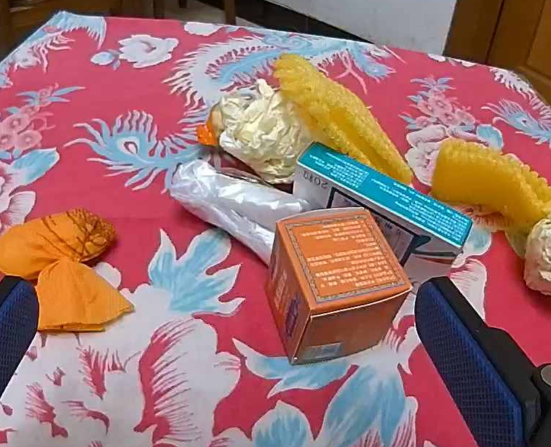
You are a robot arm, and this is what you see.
far object pixel <452, 33> vs pixel <449, 129>	pixel <452, 33>
distance between pixel <316, 36> and pixel <79, 168>	30.5 cm
lens-to-pixel <107, 49> distance	38.3 cm
deeper of pixel <316, 36> and pixel <79, 168>	pixel <316, 36>
